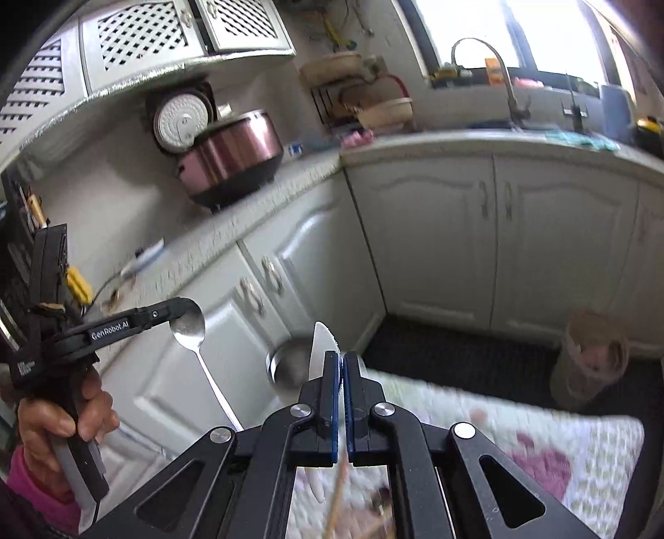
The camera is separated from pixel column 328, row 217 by 72.8 cm.
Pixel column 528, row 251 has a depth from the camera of 57.8 cm.
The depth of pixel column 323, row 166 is 64.6 cm.
